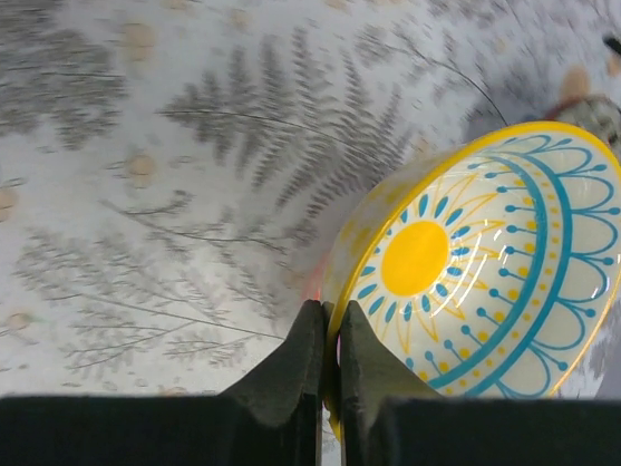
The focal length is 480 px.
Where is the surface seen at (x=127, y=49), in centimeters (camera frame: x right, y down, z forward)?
(-8.5, -8.5, 23.1)

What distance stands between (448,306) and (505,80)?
0.738 ft

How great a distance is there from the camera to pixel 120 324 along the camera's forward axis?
25.5 cm

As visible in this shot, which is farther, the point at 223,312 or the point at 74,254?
the point at 223,312

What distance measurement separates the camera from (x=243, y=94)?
0.261 metres

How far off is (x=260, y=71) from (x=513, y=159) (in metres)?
0.154

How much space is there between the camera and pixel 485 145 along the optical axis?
13.1 centimetres

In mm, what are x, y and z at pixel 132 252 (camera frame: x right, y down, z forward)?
(-91, 10, 250)

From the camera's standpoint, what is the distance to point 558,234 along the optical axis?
178mm

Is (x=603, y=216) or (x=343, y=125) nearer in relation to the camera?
(x=603, y=216)

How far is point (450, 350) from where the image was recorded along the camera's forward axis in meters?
0.193

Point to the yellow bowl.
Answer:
(483, 259)

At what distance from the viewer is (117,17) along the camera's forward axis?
0.744 ft

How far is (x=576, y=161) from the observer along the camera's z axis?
149 mm

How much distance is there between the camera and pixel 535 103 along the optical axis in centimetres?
36.6

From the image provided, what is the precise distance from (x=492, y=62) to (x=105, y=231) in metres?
0.275

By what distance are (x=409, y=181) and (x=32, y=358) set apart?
0.209 m

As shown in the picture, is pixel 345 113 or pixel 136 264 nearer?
pixel 136 264
